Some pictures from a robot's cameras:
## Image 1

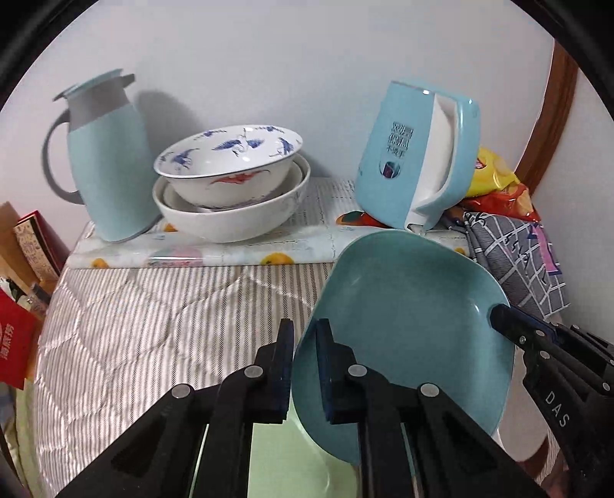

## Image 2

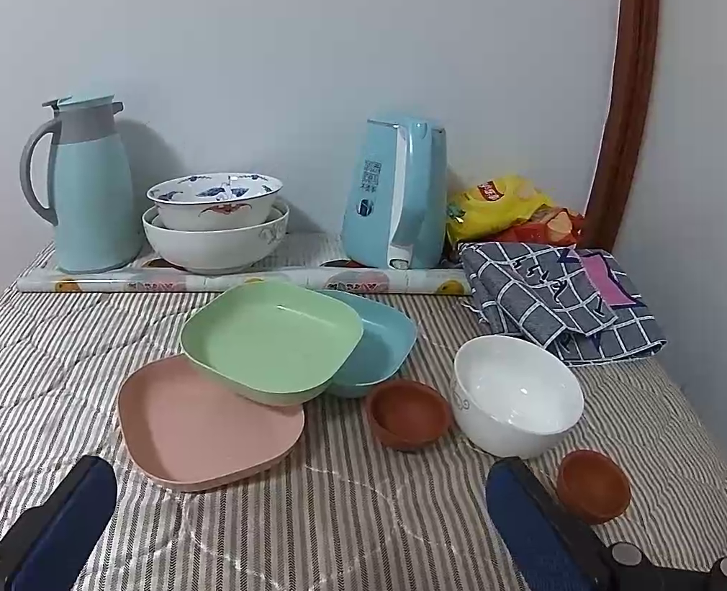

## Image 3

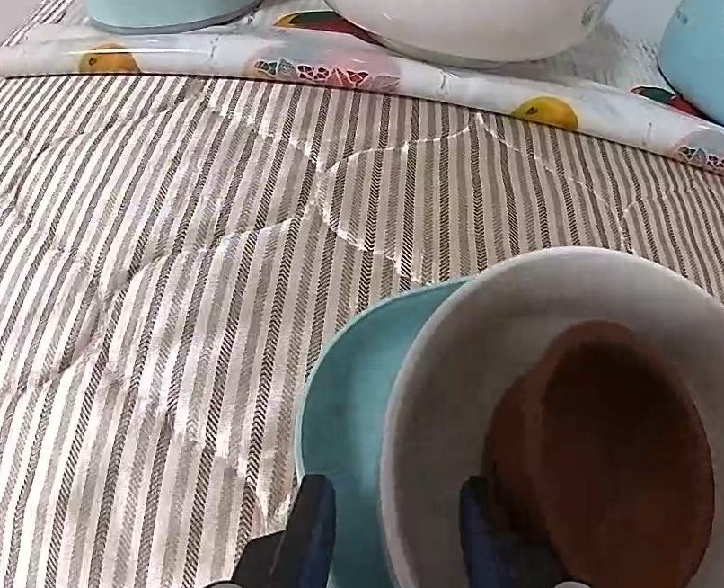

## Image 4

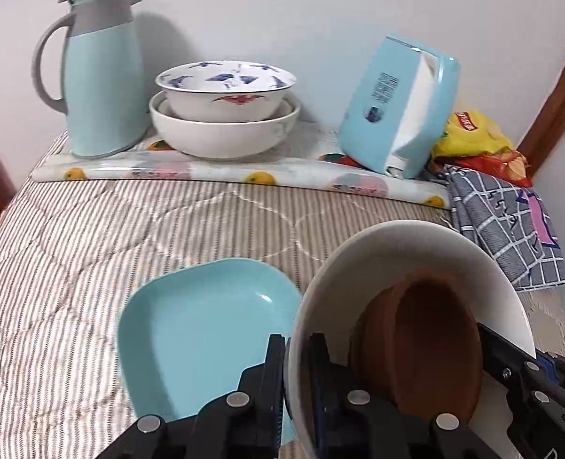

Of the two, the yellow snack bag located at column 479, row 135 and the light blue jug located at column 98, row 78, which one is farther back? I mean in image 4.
Of the yellow snack bag located at column 479, row 135 and the light blue jug located at column 98, row 78, the one sitting further away is the yellow snack bag.
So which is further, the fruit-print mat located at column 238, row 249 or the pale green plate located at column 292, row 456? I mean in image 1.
Looking at the fruit-print mat located at column 238, row 249 and the pale green plate located at column 292, row 456, the one further back is the fruit-print mat.
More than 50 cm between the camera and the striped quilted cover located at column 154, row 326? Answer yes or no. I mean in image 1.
No.
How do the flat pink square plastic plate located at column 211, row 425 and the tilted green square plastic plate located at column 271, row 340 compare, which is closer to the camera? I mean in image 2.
Of the flat pink square plastic plate located at column 211, row 425 and the tilted green square plastic plate located at column 271, row 340, the one in front from the camera's view is the flat pink square plastic plate.
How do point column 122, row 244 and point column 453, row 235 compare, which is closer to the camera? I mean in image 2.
Of the two, point column 122, row 244 and point column 453, row 235, the one nearest the camera is point column 122, row 244.
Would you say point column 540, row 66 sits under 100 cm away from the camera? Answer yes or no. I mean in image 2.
Yes.
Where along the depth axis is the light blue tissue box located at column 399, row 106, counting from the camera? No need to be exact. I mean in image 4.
The estimated depth of the light blue tissue box located at column 399, row 106 from the camera is 33 cm.
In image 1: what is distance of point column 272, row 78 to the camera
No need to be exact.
Along the camera's viewing axis, point column 272, row 78 is 26 cm out.
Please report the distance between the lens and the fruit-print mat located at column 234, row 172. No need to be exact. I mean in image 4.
Relative to the camera, the fruit-print mat located at column 234, row 172 sits at a depth of 33 cm.
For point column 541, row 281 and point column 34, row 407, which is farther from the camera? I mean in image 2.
Of point column 541, row 281 and point column 34, row 407, the more distant from the viewpoint is point column 541, row 281.
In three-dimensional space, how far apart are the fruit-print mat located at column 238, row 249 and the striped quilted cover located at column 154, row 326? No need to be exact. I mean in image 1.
Between the fruit-print mat located at column 238, row 249 and the striped quilted cover located at column 154, row 326, the distance is 13 cm.
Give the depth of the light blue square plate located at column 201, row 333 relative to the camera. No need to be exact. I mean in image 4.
From the look of it, the light blue square plate located at column 201, row 333 is 21 cm from the camera.
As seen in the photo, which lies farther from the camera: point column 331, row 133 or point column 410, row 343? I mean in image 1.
Between point column 331, row 133 and point column 410, row 343, the object deeper in the scene is point column 331, row 133.
